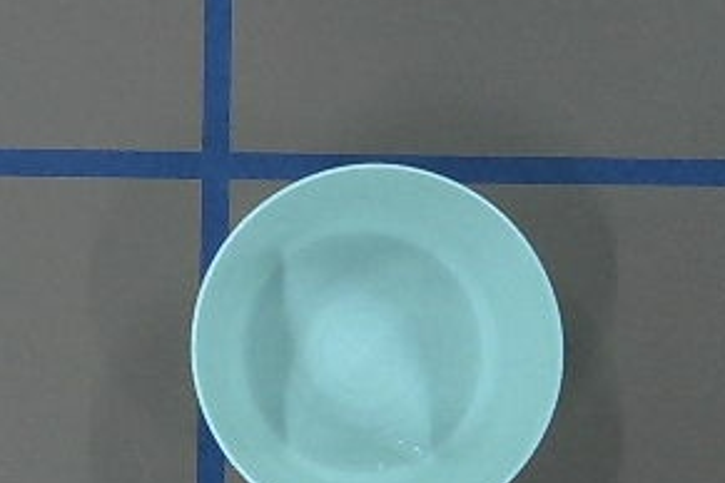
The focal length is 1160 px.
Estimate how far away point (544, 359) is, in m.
0.38
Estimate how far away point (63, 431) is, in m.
0.42
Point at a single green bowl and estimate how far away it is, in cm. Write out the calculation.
Location: (377, 347)
Edge pixels: (203, 408), (553, 292)
Size in the image = sqrt((553 - 203)**2 + (408 - 292)**2) = 369 px
Actual size ~ 12.1 cm
Depth = focal length * actual size / size in the image = 1160 * 12.1 / 369 = 38.0 cm
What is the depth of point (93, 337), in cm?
42.0
